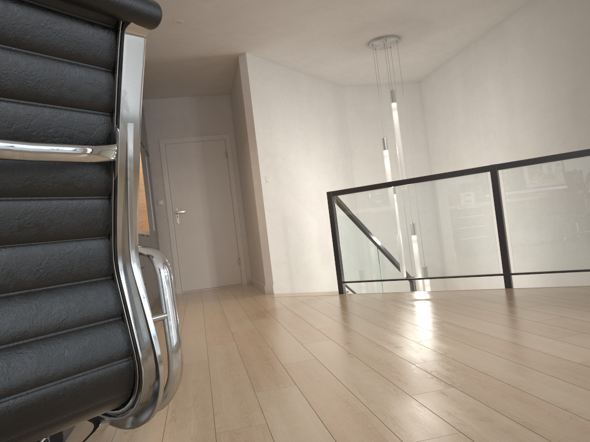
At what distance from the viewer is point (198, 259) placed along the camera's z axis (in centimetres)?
706

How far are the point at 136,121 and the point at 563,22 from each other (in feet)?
17.1

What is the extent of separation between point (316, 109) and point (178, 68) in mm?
1903

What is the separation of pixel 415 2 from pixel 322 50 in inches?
51.7

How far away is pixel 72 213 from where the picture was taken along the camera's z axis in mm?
679

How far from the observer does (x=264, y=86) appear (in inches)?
233

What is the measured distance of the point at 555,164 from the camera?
3878mm

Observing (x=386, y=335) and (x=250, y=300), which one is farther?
(x=250, y=300)

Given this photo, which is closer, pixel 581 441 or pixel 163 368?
pixel 163 368

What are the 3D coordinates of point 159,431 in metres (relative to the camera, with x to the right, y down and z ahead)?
(-0.49, 0.76, 1.84)

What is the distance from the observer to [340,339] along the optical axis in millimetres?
2971

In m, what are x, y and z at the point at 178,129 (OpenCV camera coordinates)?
(-1.61, -1.27, 7.08)

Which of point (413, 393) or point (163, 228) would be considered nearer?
point (413, 393)

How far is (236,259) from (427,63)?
3743mm

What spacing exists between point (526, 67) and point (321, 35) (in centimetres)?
218

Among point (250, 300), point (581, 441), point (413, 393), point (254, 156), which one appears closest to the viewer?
point (581, 441)

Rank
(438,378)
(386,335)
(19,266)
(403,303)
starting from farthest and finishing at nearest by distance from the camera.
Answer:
(403,303)
(386,335)
(438,378)
(19,266)

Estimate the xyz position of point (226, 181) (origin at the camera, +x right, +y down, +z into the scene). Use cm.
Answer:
(-96, -56, 718)

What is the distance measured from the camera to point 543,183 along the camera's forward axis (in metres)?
3.93

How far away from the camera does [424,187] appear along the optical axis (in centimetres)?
445

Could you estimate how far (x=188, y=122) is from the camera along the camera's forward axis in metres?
7.12

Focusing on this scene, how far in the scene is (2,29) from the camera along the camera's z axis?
1.85 ft

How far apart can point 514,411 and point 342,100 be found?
6332 millimetres
